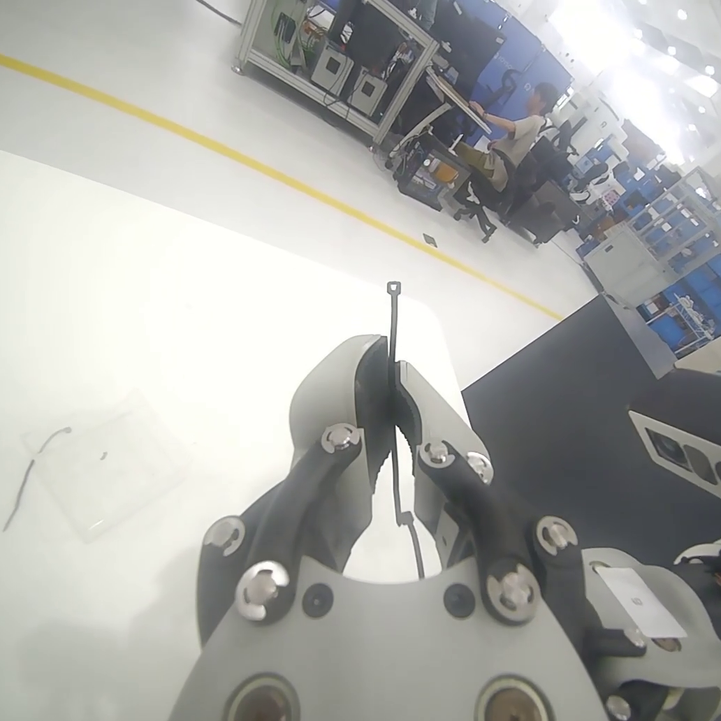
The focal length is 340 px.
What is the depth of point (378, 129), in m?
2.752
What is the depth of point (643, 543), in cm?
56.5
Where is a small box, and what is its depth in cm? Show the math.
Position in the image: (331, 70)
Opposite edges: (322, 87), (340, 50)
Span in the image = sqrt((340 - 322)^2 + (87 - 50)^2) = 41 px
Real span: about 27.9 cm
Distance = focal length * real span / span in the image = 340 * 27.9 / 41 = 231.4 cm
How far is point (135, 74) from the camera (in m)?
1.610
